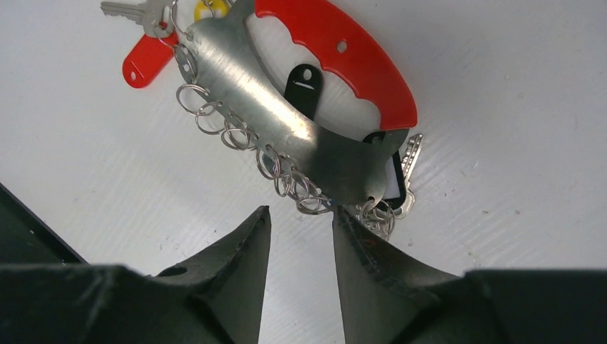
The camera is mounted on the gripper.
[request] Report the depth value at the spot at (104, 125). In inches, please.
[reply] Around 8.7 in.
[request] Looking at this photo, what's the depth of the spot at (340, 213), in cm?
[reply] It's about 12.8 cm away.
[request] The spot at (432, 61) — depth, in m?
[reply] Somewhere near 0.165 m.
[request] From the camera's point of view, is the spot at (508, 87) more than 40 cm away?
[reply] No.
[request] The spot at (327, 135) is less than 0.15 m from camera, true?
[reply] No.
